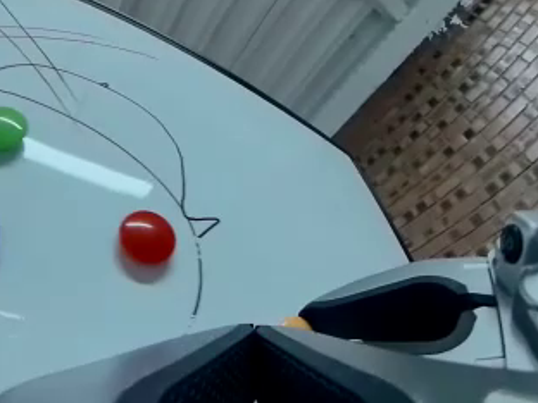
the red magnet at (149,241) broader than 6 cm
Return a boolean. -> False
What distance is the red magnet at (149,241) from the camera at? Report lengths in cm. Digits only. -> 11.7
